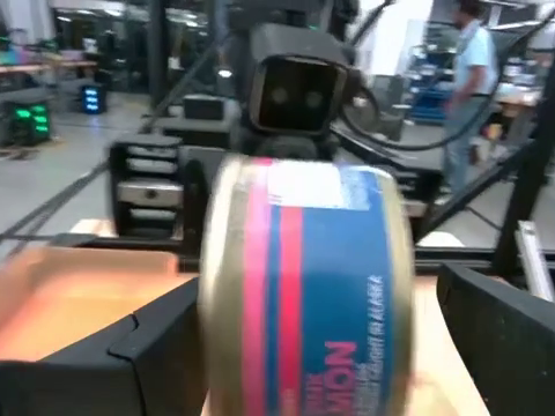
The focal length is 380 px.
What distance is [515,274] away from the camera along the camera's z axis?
0.610 m

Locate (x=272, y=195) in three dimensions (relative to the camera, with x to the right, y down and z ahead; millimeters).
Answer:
(-1, -3, 87)

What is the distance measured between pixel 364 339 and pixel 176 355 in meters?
0.038

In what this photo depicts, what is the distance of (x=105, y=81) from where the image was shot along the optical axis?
5116 mm

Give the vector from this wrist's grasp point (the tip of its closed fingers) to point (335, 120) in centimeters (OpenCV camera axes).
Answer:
(1.8, -7.0, 10.5)

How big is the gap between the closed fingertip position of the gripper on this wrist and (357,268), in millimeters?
32

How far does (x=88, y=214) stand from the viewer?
2.687 m

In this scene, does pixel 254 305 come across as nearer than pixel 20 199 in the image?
Yes

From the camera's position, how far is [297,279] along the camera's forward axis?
0.077 meters

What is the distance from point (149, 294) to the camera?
20.16 inches

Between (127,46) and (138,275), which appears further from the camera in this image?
(127,46)

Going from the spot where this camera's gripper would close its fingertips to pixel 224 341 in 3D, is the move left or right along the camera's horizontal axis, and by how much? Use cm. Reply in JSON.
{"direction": "left", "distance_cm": 2.7}

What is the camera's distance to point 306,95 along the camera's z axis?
199 mm

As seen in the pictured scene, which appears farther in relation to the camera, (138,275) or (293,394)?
(138,275)

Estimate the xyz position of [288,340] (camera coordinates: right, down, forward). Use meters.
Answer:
(0.002, 0.027, 0.077)

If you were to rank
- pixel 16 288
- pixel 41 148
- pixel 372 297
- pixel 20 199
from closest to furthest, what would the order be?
pixel 372 297, pixel 16 288, pixel 20 199, pixel 41 148

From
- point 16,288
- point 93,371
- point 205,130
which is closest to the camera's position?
point 93,371

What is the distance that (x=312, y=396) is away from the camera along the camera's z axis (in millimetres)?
79

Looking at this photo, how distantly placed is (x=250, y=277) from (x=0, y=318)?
17.85 inches

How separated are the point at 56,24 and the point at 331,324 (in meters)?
5.819

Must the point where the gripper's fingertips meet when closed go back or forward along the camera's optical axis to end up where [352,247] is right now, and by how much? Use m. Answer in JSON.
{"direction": "back", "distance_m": 0.029}

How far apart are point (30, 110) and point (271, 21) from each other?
15.263 ft

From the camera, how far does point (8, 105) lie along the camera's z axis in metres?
3.861

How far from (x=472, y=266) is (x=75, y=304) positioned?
60.6 cm

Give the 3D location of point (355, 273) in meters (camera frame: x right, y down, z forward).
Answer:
(0.016, 0.014, 0.077)

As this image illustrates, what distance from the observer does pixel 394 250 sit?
0.081m
